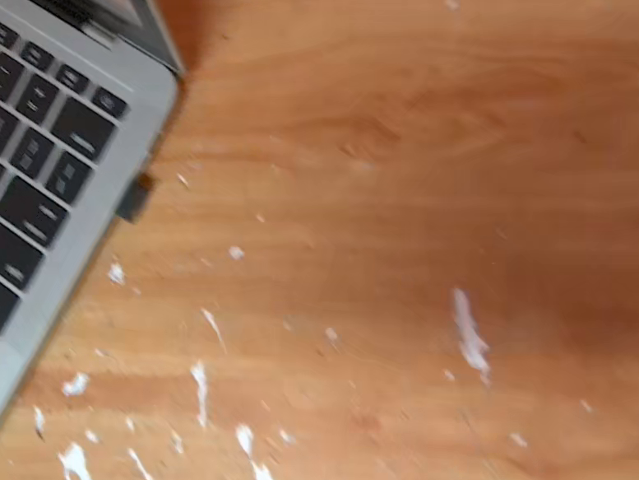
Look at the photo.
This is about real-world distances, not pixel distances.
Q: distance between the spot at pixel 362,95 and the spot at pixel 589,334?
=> 11.6 cm
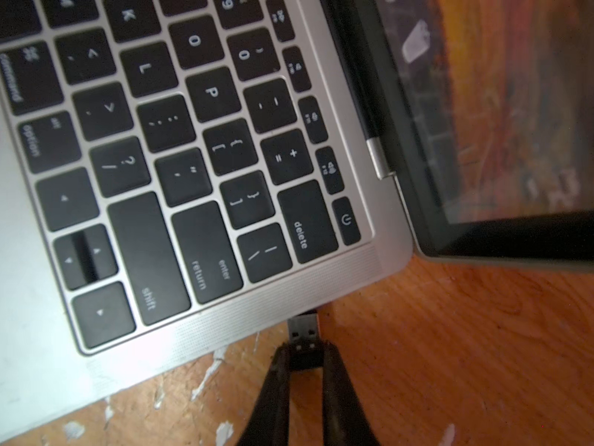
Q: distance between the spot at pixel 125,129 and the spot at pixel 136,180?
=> 1.7 cm
